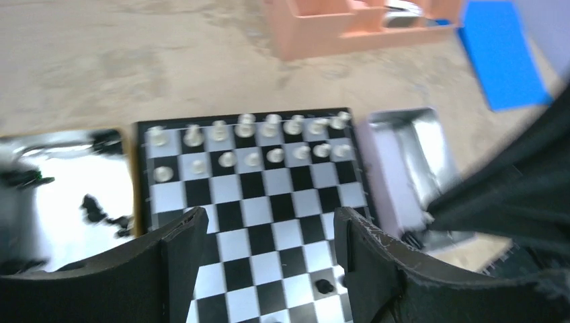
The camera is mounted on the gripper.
Prompt: whats closer to the camera the spot at pixel (352, 133) or the board at pixel (262, 196)
A. the spot at pixel (352, 133)
B. the board at pixel (262, 196)
Response: B

Prompt: Checking: how far is the spot at pixel (123, 178) from my camera right now?
A. 534 mm
B. 325 mm
C. 198 mm
D. 877 mm
Response: B

Prompt: The spot at pixel (369, 265) is how far from the camera?
A. 39 mm
B. 62 mm
C. 25 mm
D. 96 mm
Response: D

Prompt: Find the distance between the spot at pixel (259, 159) and the camera.
A. 769 mm
B. 357 mm
Response: B

Prompt: Of the spot at pixel (271, 151) and the spot at pixel (382, 34), is the latter farther from the camera?
A. No
B. Yes
Response: B

Prompt: Estimate the distance that separates the spot at pixel (259, 159) and the board at pixel (262, 196).
A. 30 mm
B. 45 mm
Response: B

Prompt: Tell me the distance between the spot at pixel (382, 34) and the spot at pixel (352, 133).
A. 301 mm
B. 173 mm
C. 526 mm
Response: B

Prompt: What depth does the camera see the spot at pixel (221, 274) at?
A. 610 mm
B. 1200 mm
C. 2358 mm
D. 311 mm
Response: D

